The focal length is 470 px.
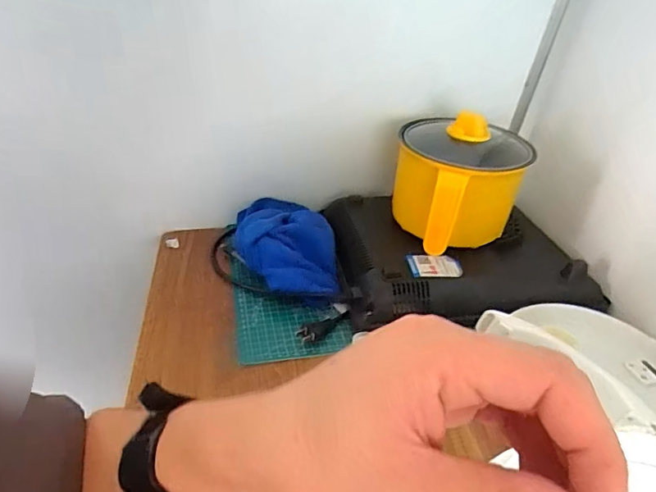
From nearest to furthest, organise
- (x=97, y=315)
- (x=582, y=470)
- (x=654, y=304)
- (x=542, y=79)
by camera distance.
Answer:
(x=582, y=470), (x=654, y=304), (x=542, y=79), (x=97, y=315)

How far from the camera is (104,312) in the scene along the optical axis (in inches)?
31.67

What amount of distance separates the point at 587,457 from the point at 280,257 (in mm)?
493

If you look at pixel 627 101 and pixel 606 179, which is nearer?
pixel 606 179

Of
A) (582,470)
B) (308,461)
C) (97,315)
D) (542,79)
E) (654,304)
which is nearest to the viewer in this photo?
(582,470)

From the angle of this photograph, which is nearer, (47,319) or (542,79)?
(542,79)

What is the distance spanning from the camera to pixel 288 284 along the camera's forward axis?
0.602 metres

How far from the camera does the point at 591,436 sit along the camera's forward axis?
0.459 feet

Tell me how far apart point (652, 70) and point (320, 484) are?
2.508 ft

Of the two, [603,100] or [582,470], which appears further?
[603,100]

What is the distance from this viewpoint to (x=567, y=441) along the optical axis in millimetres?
143

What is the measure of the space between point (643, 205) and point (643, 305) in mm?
126

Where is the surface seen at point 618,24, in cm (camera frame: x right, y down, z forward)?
(39.3, -30.1, 64.8)

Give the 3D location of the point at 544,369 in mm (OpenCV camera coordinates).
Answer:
(66, 38, 145)

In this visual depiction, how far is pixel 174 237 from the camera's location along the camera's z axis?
720mm

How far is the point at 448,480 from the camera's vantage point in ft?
0.488

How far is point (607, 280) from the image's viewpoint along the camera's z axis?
0.618m

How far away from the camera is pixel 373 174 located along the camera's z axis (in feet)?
2.793

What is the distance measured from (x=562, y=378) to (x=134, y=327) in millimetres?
795

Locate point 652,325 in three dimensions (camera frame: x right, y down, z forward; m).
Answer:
(0.404, 0.099, 0.599)

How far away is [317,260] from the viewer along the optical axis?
61.6cm

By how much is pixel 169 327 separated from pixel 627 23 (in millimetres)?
730

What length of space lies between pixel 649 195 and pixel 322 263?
16.07 inches
